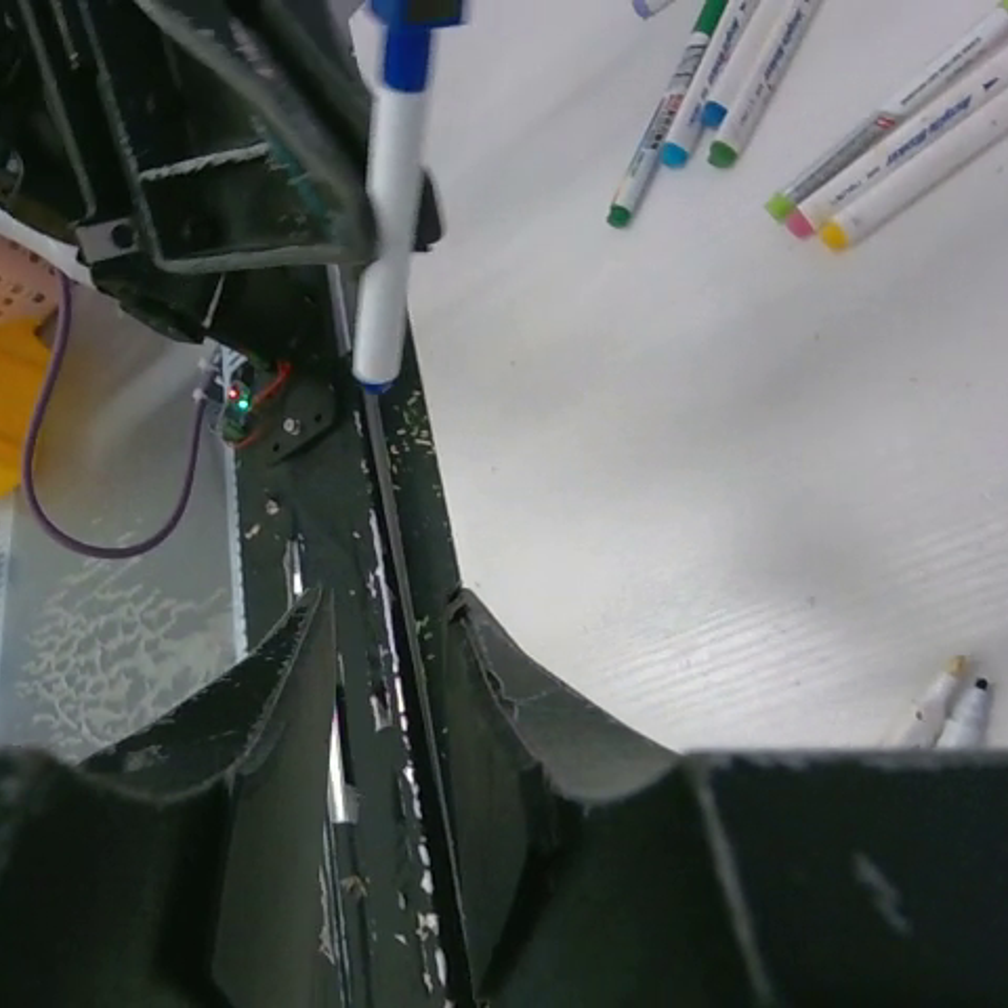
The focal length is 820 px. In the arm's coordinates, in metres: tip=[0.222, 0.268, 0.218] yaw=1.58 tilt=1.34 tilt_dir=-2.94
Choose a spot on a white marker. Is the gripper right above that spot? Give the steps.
White marker: pixel (971, 137)
Going straight down, the gripper lands at: (764, 714)
Error right in the picture: about 0.111 m
Error up in the picture: about 0.199 m
Picture right, in the arm's axes = (cos(yaw), sin(yaw)) = (cos(1.58), sin(1.58)) = (-0.009, 1.000)
Picture up, in the arm's axes = (-sin(yaw), cos(yaw)) = (-1.000, -0.009)
Move = error right * picture right + error up * picture up = 0.111 * (-0.009, 1.000) + 0.199 * (-1.000, -0.009) = (-0.200, 0.109) m
Goal = tip + move = (0.222, 0.268) + (-0.200, 0.109) = (0.022, 0.377) m
Length of the move = sqrt((-0.200)^2 + 0.109^2) = 0.228 m
Lined up (within 0.02 m)? 0.228 >= 0.02, so no
